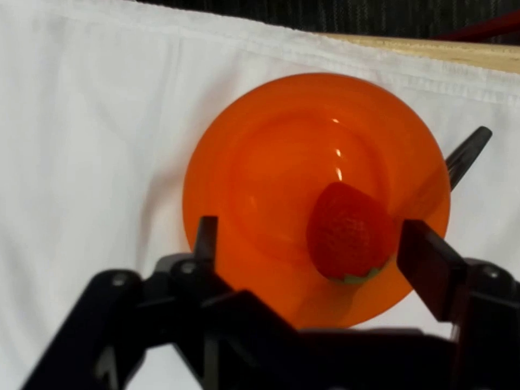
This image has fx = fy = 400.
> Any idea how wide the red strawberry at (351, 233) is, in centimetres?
4.0 cm
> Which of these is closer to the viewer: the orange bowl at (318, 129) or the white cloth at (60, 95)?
The orange bowl
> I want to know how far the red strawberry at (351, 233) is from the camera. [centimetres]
18.0 cm
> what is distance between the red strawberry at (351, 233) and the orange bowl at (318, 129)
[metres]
0.052 m
